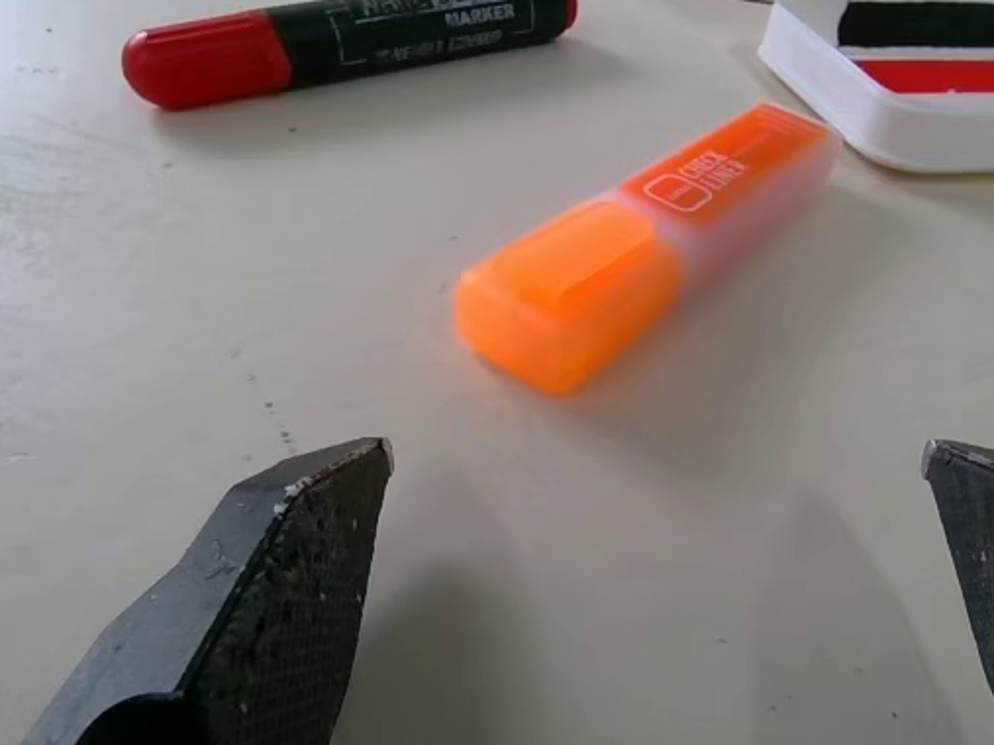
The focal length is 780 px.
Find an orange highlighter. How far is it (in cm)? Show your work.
Location: (636, 242)
Endpoints: (616, 188), (683, 299)
Size in pixels = sqrt((683 - 616)^2 + (299 - 188)^2) = 130 px
Physical size ≈ 2.5 cm
Distance = focal length * physical size / size in pixels = 780 * 2.5 / 130 = 15.0 cm
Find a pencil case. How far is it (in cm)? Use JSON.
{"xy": [977, 120], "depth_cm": 19.0}
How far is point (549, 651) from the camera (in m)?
0.10
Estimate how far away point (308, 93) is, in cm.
20.0
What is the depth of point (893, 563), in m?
0.12
